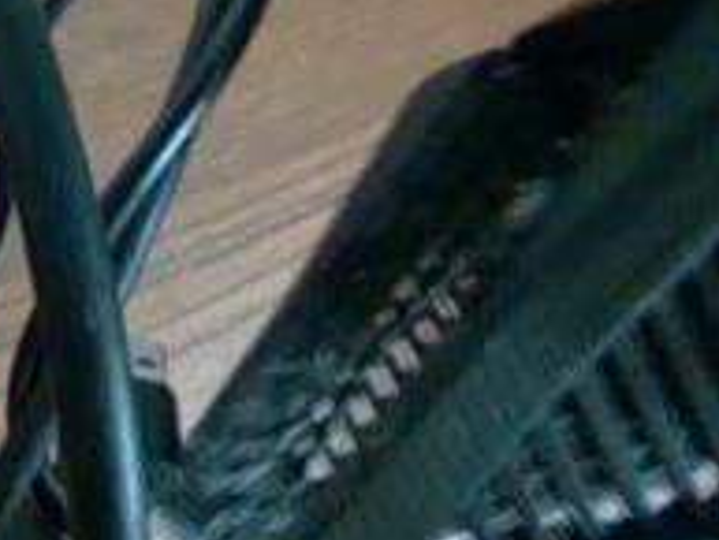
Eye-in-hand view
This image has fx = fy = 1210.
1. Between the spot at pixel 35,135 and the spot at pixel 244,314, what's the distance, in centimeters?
28.0 cm.
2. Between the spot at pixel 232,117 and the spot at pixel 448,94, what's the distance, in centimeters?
19.8 cm.
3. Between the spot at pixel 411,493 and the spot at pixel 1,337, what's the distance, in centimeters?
21.4 cm.
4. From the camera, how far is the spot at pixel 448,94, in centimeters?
17.5 cm.
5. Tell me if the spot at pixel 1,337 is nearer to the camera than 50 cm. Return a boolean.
True
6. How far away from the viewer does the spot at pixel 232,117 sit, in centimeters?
36.6 cm.
